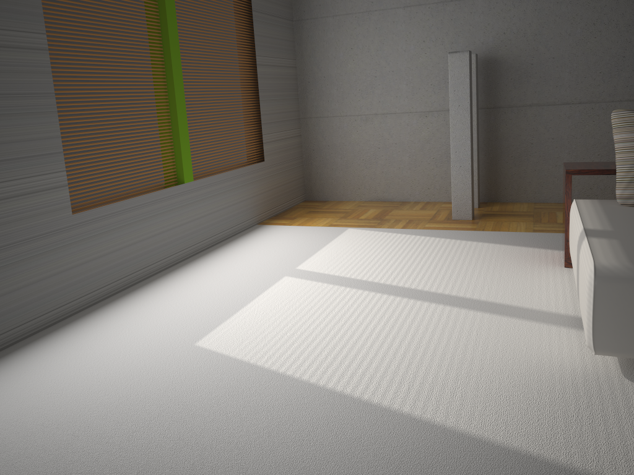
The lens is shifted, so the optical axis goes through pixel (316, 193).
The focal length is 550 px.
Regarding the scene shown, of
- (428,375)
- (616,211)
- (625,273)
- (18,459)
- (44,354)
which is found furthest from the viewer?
(616,211)

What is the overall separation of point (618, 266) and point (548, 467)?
3.13 ft

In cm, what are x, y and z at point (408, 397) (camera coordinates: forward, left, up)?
(240, -40, -90)

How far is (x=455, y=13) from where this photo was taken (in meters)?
6.17

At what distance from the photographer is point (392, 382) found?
254 centimetres

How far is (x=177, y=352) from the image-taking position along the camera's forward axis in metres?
3.00

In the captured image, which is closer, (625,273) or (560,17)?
(625,273)

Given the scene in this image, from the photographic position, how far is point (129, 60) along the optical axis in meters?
4.25

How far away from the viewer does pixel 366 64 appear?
6658 mm

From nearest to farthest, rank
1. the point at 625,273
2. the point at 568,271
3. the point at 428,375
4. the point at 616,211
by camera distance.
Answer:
the point at 625,273
the point at 428,375
the point at 616,211
the point at 568,271

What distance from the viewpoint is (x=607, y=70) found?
18.8 feet

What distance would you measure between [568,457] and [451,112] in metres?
3.95

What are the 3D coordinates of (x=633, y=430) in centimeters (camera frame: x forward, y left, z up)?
(208, -120, -90)

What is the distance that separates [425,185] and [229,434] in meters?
4.86

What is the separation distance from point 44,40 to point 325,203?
414 cm

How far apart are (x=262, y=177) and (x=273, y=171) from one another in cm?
27

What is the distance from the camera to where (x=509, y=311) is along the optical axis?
10.7ft

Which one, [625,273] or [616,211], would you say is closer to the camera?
[625,273]

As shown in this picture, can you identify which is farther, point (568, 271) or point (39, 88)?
point (568, 271)

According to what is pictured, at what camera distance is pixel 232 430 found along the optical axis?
7.37ft

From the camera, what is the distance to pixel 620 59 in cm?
566

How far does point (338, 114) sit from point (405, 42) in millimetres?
1188

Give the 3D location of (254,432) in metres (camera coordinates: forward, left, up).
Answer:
(2.22, 0.25, -0.97)
